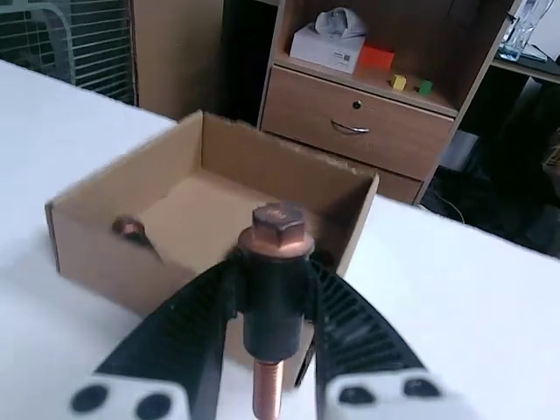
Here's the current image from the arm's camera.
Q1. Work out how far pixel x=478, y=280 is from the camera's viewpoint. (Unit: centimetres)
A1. 30.9 centimetres or so.

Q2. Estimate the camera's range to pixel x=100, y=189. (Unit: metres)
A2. About 0.239 metres from the camera.

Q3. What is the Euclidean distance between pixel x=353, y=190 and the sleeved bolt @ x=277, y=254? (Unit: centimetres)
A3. Close to 21.9 centimetres.

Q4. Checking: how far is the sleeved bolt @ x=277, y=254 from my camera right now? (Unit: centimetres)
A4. About 11.7 centimetres.

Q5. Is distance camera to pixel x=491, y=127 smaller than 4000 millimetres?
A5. yes

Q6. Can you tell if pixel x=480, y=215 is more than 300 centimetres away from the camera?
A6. no

